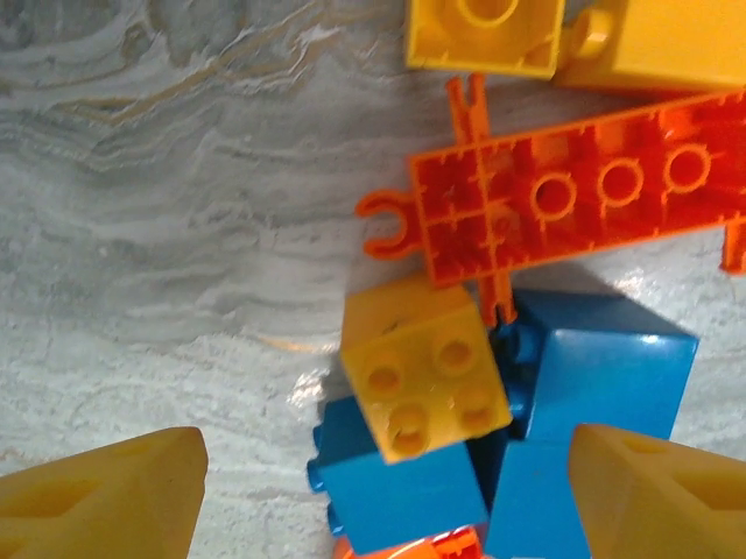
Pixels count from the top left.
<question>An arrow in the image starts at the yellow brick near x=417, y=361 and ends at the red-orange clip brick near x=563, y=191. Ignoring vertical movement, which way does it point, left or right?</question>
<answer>right</answer>
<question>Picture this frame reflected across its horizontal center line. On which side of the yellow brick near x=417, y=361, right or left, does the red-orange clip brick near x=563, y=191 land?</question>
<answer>right</answer>
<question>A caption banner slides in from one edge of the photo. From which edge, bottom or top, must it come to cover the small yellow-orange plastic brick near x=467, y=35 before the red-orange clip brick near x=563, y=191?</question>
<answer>top</answer>
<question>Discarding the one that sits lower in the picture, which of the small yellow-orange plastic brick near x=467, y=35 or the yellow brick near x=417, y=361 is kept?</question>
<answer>the small yellow-orange plastic brick</answer>
